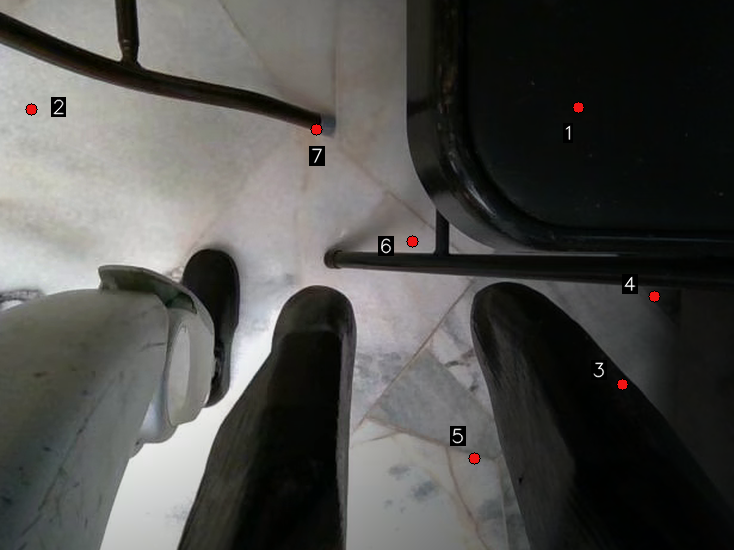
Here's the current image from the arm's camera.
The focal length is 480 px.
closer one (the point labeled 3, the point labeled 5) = point labeled 3
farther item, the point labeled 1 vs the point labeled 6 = point labeled 6
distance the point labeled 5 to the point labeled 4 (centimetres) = 34.9
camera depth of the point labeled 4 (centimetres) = 70.0
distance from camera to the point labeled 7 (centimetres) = 60.8
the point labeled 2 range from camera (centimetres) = 56.1
